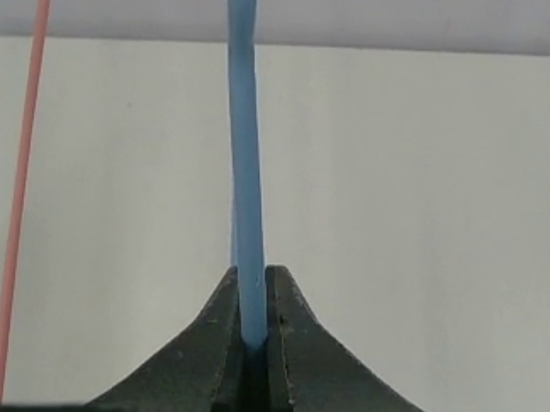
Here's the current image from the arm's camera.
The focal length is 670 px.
Range to the surface at (516, 38)?
=> 25.7 inches
how far the surface at (223, 138) from the surface at (22, 33)
=> 9.3 inches
For this image, determine the depth of the surface at (530, 5).
=> 24.0 inches
Depth reading at the surface at (542, 151)?
=> 24.7 inches
how far apart the surface at (119, 234) and the surface at (542, 151)
=> 15.7 inches
How far is the surface at (119, 234) from where the picture was taken?
=> 23.1 inches
